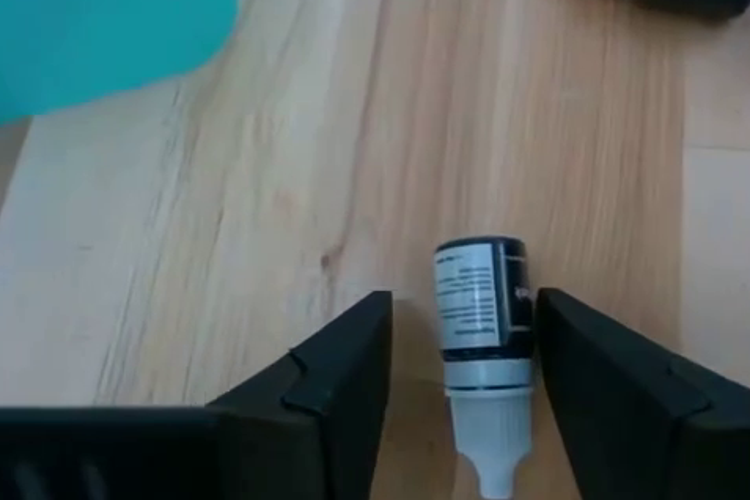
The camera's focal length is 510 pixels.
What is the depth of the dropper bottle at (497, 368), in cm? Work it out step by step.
Actual size ≈ 1.7 cm
Edge pixels: (445, 373), (532, 365)
Apparent size = sqrt((532 - 445)^2 + (373 - 365)^2) = 87 px
Distance from the camera = focal length * actual size / apparent size = 510 * 1.7 / 87 = 10.0 cm
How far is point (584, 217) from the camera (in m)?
0.116
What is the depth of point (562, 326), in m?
0.090
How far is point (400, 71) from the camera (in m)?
0.132
